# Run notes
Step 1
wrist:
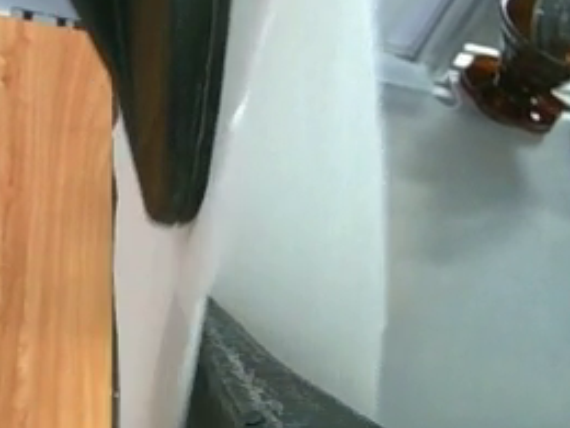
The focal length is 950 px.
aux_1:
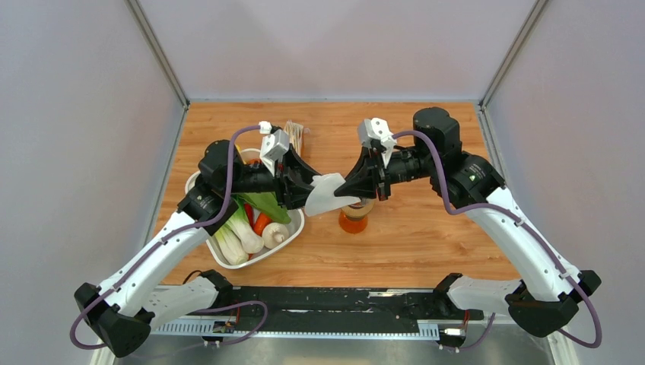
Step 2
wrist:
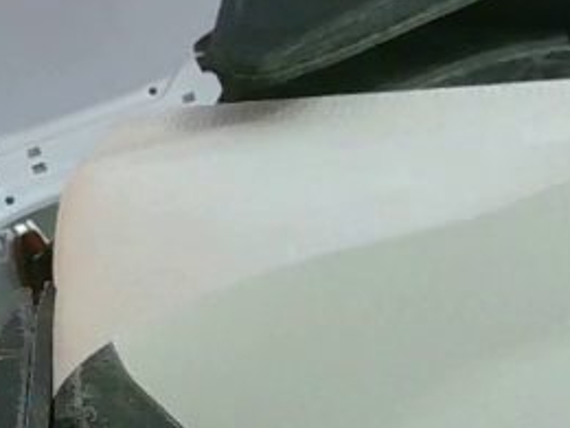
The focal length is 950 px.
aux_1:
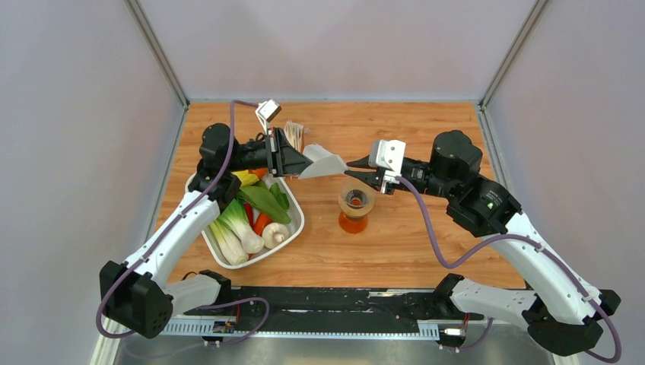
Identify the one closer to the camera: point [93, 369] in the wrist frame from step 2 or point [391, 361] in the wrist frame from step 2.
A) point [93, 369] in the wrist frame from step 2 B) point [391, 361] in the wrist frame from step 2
A) point [93, 369] in the wrist frame from step 2
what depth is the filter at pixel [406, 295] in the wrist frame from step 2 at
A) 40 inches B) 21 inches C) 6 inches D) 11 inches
C) 6 inches
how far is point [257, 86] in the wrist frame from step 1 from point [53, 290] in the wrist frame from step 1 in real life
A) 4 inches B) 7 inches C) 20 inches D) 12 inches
C) 20 inches
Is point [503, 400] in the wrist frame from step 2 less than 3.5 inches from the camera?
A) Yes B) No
B) No
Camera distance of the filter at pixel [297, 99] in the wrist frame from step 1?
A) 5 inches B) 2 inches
A) 5 inches
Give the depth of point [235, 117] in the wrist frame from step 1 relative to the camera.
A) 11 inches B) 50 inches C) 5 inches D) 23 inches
C) 5 inches
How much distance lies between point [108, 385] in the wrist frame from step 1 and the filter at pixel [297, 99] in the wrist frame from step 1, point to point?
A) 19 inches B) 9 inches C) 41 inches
A) 19 inches
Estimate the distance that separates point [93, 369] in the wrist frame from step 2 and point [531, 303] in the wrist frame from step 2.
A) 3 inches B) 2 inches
A) 3 inches
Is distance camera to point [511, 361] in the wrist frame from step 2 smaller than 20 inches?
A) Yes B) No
A) Yes
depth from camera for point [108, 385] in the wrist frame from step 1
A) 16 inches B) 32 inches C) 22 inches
C) 22 inches
